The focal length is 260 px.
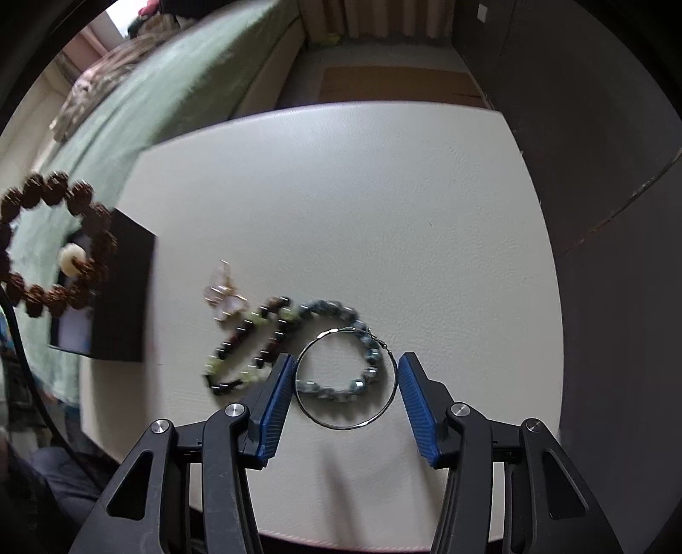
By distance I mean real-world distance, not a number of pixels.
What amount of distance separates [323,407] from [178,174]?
26.1cm

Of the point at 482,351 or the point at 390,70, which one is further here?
the point at 390,70

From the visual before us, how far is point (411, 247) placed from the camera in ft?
0.533

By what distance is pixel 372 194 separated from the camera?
17.6cm

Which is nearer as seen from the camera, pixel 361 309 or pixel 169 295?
pixel 361 309

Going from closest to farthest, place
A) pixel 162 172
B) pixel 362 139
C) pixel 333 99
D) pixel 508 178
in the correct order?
pixel 508 178
pixel 362 139
pixel 162 172
pixel 333 99

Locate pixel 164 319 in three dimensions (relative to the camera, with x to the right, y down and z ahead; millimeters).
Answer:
(-145, 21, 175)

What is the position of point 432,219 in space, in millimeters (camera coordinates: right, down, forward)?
(59, -50, 165)

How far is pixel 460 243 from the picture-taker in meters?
0.158

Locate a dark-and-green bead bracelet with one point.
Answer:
(251, 341)

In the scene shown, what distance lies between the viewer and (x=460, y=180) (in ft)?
0.555

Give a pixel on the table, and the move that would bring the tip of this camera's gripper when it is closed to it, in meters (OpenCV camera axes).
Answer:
(383,192), offset (0.027, -0.108, 0.046)

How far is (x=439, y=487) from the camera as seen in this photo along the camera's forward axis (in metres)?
0.121

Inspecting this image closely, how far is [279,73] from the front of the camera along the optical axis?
67.7 cm

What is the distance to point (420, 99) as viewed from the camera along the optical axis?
0.770 meters

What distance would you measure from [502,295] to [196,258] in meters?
0.223

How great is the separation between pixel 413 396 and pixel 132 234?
9.49 inches

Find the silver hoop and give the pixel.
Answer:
(346,377)

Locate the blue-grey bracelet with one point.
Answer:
(341, 341)

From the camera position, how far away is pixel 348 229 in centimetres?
17.2

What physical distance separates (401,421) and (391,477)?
0.037 m
